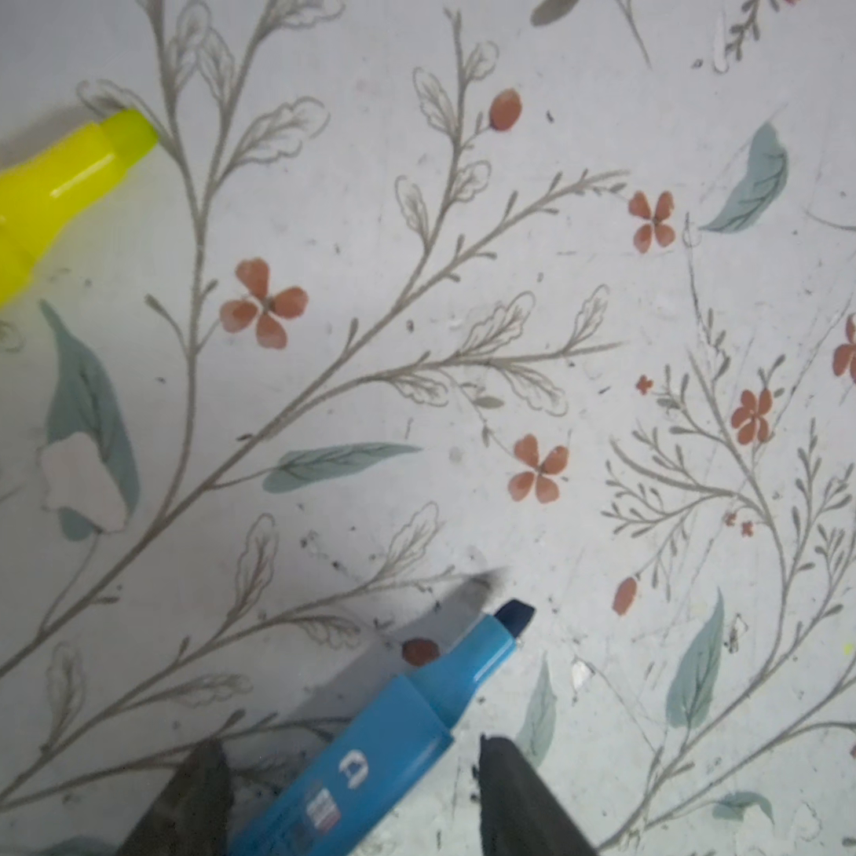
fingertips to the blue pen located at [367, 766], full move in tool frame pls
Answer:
Right 0.1 inches / up 0.1 inches / back 0.1 inches.
